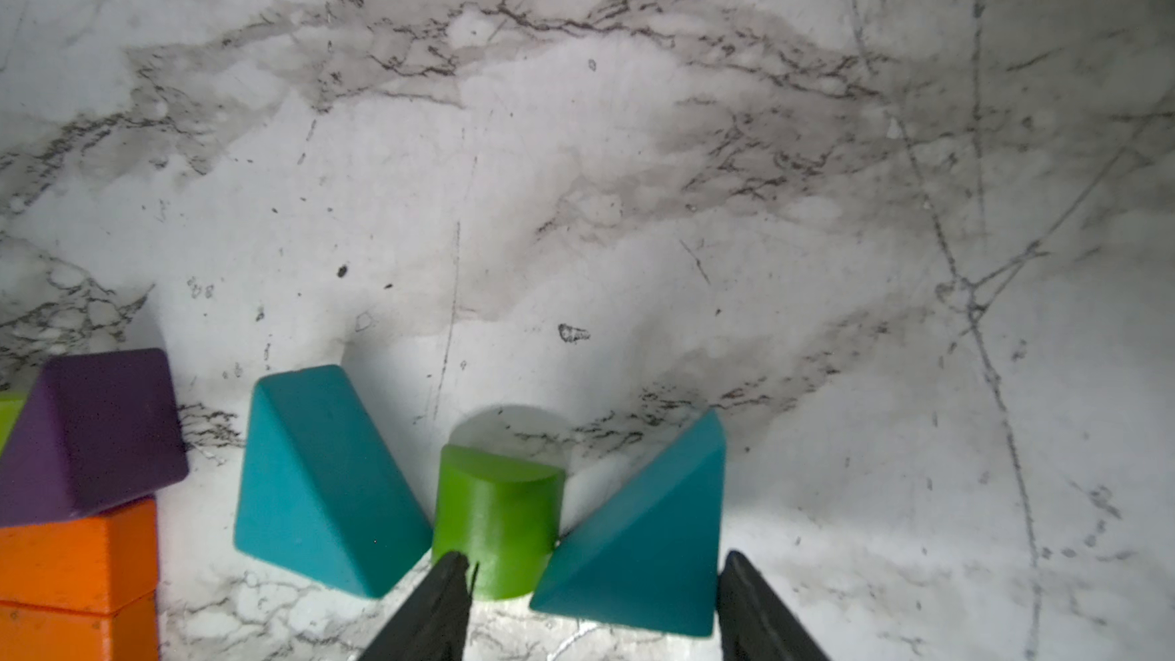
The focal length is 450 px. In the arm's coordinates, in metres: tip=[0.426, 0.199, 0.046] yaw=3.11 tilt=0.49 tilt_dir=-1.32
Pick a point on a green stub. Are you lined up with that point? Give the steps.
Green stub: at (498, 511)
Spot straight below the gripper: (602, 585)
Gap right in the image ≈ -0.028 m
Gap up in the image ≈ 0.009 m
Image right, in the arm's axes = (cos(yaw), sin(yaw)) = (cos(3.11), sin(3.11)) = (-1.000, 0.032)
Image up, in the arm's axes = (-sin(yaw), cos(yaw)) = (-0.032, -1.000)
Move = gap right × image right + gap up × image up = -0.028 × (-1.000, 0.032) + 0.009 × (-0.032, -1.000) = (0.028, -0.010) m
New position = tip + move = (0.426, 0.199) + (0.028, -0.010) = (0.454, 0.189) m
Distance to move = √(0.028² + (-0.010)²) = 0.030 m
Lined up (within 0.02 m)? 0.030 ≥ 0.02, so no
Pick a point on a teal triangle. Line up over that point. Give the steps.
Teal triangle: at (333, 519)
Spot straight below the gripper: (602, 585)
Gap right in the image ≈ -0.065 m
Gap up in the image ≈ 0.009 m
Image right, in the arm's axes = (cos(yaw), sin(yaw)) = (cos(3.11), sin(3.11)) = (-1.000, 0.032)
Image up, in the arm's axes = (-sin(yaw), cos(yaw)) = (-0.032, -1.000)
Move = gap right × image right + gap up × image up = -0.065 × (-1.000, 0.032) + 0.009 × (-0.032, -1.000) = (0.065, -0.011) m
New position = tip + move = (0.426, 0.199) + (0.065, -0.011) = (0.491, 0.188) m
Distance to move = √(0.065² + (-0.011)²) = 0.066 m
Lined up to begin with (within 0.02 m)? 0.066 ≥ 0.02, so no
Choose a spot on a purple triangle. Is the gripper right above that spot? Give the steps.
Purple triangle: at (93, 450)
Spot straight below the gripper: (602, 585)
Gap right in the image ≈ -0.145 m
Gap up in the image ≈ 0.018 m
Image right, in the arm's axes = (cos(yaw), sin(yaw)) = (cos(3.11), sin(3.11)) = (-1.000, 0.032)
Image up, in the arm's axes = (-sin(yaw), cos(yaw)) = (-0.032, -1.000)
Move = gap right × image right + gap up × image up = -0.145 × (-1.000, 0.032) + 0.018 × (-0.032, -1.000) = (0.144, -0.023) m
New position = tip + move = (0.426, 0.199) + (0.144, -0.023) = (0.570, 0.176) m
Distance to move = √(0.144² + (-0.023)²) = 0.146 m
Lined up (within 0.02 m)? 0.146 ≥ 0.02, so no
